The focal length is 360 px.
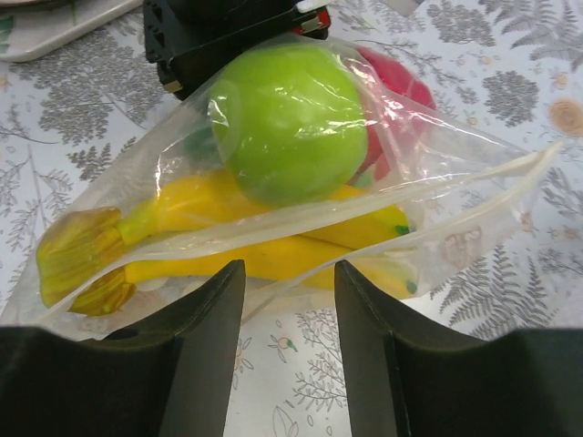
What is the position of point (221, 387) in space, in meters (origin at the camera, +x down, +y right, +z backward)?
(0.047, -0.020, -0.101)

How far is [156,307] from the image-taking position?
26.4 centimetres

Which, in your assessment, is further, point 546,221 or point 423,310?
point 546,221

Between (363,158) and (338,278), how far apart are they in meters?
0.065

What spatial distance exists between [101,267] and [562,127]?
0.407 m

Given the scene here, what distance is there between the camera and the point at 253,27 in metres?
0.174

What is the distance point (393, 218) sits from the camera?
0.630ft

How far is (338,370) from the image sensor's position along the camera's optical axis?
0.267 metres

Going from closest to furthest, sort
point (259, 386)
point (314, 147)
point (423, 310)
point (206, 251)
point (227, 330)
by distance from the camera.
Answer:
point (227, 330)
point (314, 147)
point (206, 251)
point (259, 386)
point (423, 310)

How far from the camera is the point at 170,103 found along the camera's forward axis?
30.6 cm

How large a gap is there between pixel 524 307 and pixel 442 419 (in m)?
0.301

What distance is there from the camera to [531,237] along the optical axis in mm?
309

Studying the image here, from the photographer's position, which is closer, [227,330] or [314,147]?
[227,330]

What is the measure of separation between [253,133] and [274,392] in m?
0.192

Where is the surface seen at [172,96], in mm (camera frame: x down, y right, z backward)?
(-108, -103, -307)

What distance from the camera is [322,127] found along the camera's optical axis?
0.155 metres

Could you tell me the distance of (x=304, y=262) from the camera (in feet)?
0.689

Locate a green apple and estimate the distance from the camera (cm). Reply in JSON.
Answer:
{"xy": [289, 121], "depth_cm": 15.3}
